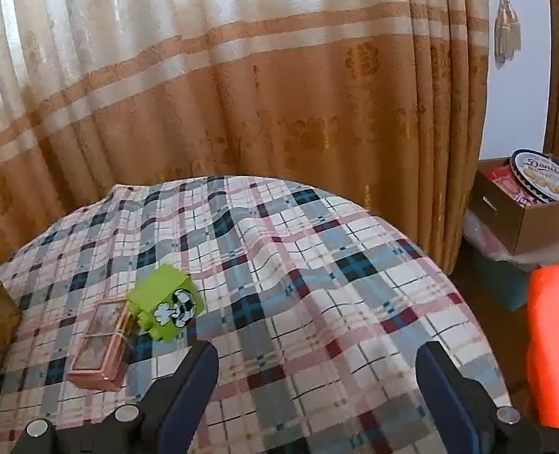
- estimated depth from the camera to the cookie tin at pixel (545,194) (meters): 0.662
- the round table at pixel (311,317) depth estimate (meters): 0.193
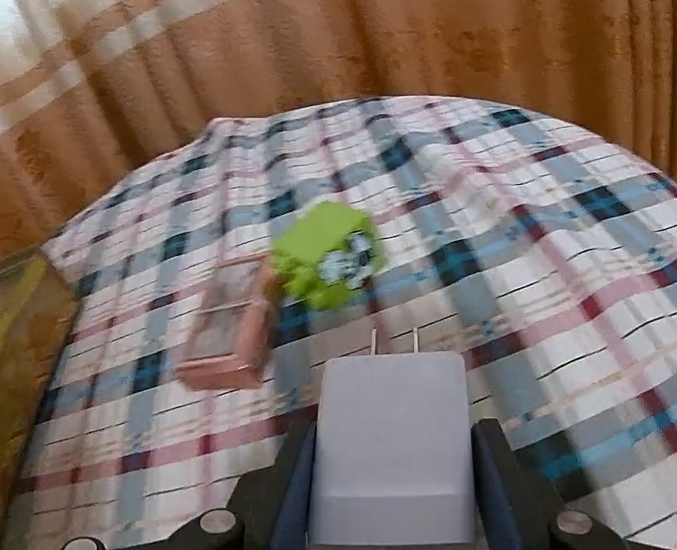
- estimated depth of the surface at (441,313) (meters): 0.191
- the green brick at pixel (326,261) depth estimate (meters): 0.203
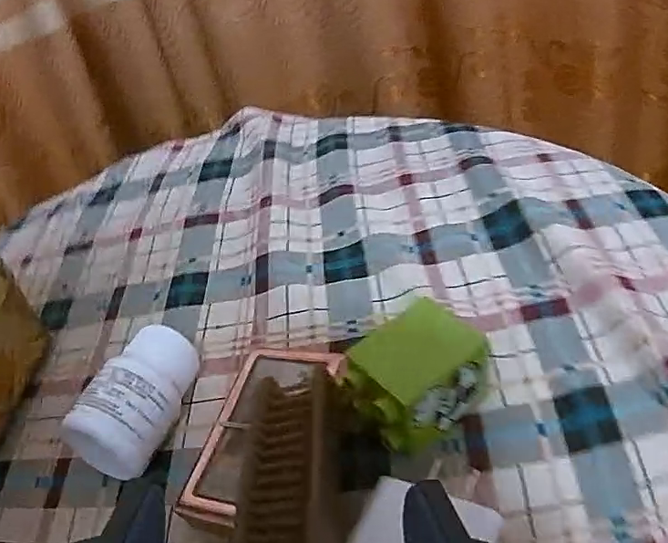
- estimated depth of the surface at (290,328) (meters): 0.241
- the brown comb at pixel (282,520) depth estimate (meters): 0.137
